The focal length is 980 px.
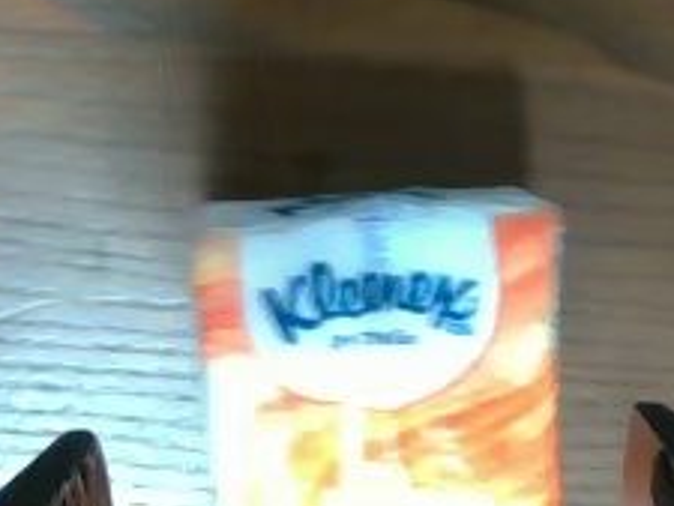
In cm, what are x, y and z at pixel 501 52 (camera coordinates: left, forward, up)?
(-2.8, 15.9, 3.4)

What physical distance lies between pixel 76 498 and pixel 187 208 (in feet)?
0.25

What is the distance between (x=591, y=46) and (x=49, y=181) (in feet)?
0.30

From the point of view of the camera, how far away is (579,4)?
0.522ft

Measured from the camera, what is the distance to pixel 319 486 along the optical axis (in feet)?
0.42

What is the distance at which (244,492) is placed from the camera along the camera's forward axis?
128 millimetres

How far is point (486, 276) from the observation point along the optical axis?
126 mm

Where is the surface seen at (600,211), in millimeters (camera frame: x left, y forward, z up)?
(-45, 166, 7)

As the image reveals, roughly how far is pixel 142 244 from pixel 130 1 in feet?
0.13

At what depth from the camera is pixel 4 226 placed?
6.22 inches

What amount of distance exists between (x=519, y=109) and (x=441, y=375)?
0.182 ft

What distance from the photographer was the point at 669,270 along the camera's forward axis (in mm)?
169

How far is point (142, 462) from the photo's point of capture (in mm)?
167

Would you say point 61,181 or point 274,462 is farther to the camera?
point 61,181

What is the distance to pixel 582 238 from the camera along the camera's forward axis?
167 mm

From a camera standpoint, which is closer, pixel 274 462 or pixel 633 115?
pixel 274 462

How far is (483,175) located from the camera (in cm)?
16.3

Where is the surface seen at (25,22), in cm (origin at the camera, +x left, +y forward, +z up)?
(5.0, 15.2, 3.7)

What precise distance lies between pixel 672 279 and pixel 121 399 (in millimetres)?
96

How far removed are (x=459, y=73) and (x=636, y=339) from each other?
0.183ft
